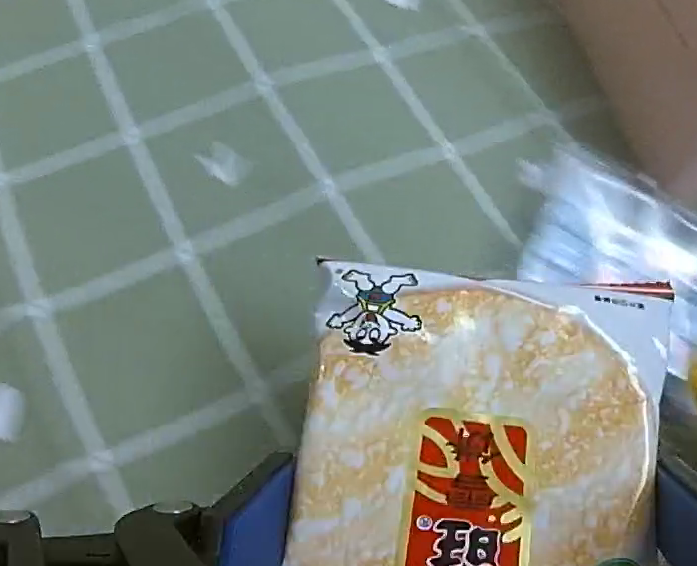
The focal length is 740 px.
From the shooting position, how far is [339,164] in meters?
0.243

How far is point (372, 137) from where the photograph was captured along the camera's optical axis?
0.251 meters

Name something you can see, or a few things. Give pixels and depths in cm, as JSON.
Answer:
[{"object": "rice cracker packet", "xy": [470, 461], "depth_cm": 13.3}, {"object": "green checked tablecloth", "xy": [20, 133], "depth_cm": 23.2}]

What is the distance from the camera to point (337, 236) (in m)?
0.229

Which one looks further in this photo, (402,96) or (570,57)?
(570,57)

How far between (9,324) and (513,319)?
140mm

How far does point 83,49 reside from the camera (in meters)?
0.254

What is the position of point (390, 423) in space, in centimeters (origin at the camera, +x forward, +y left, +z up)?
(13.9, -0.8, -2.6)

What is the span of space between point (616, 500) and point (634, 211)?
133 millimetres

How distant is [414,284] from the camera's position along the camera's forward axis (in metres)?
0.153

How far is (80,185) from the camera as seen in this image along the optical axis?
8.88 inches

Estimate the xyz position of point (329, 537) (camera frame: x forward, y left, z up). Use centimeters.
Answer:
(12.9, 0.4, -4.6)

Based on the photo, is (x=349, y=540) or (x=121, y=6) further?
(x=121, y=6)

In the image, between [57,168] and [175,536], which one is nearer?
[175,536]

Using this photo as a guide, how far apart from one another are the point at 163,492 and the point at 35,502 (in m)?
0.035

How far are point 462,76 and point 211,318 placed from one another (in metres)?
0.135

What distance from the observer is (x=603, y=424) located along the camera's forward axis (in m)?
0.135

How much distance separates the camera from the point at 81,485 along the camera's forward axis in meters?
0.180
